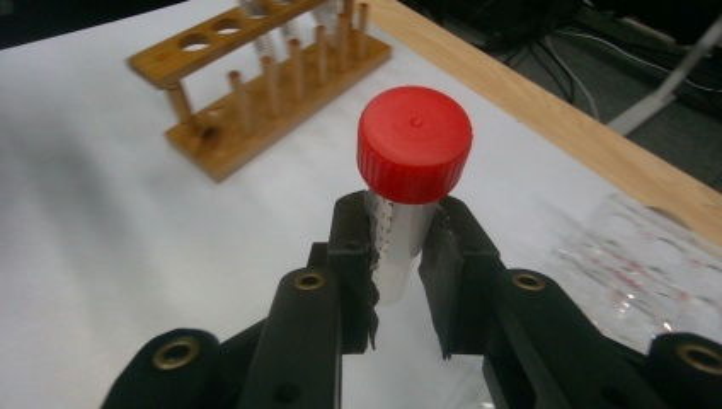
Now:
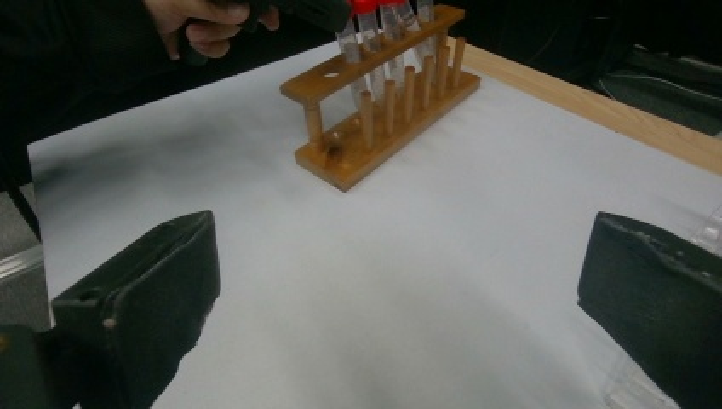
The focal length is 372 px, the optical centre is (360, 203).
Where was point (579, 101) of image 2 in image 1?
[494, 79]
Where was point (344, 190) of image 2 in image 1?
[218, 180]
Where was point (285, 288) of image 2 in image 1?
[131, 302]
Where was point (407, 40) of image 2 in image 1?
[300, 2]
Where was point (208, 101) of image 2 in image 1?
[74, 55]
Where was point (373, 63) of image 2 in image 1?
[253, 32]
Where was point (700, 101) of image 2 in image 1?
[633, 65]
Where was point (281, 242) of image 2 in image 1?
[136, 245]
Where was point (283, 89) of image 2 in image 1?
[130, 64]
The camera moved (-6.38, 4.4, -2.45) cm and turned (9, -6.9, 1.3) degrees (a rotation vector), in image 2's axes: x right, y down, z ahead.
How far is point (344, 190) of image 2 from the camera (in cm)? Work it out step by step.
Same point in image 1: (218, 180)
Lens distortion: small
With the camera's turn undone = (218, 180) rotated by (-9, 6.9, -1.3) degrees = (267, 241)
Disparity in x = 267 − 344 = -77 px
Pixels from centre = 267 − 360 = -93 px
Depth = (focal length × move right − pixels from centre × move ahead) ÷ disparity = (372 × (-6.38) − (-93) × (-2.45)) ÷ (-77) = (-2373.36 − 227.85) ÷ (-77) = -2601.21 ÷ (-77) = 33.8 cm
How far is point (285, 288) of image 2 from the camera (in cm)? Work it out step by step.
Same point in image 1: (131, 302)
Lens distortion: small
With the camera's turn undone = (131, 302) rotated by (-9, 6.9, -1.3) degrees = (181, 364)
Disparity in x = 181 − 285 = -104 px
Pixels from centre = 181 − 360 = -179 px
Depth = (focal length × move right − pixels from centre × move ahead) ÷ disparity = (372 × (-6.38) − (-179) × (-2.45)) ÷ (-104) = (-2373.36 − 438.55) ÷ (-104) = -2811.91 ÷ (-104) = 27.0 cm
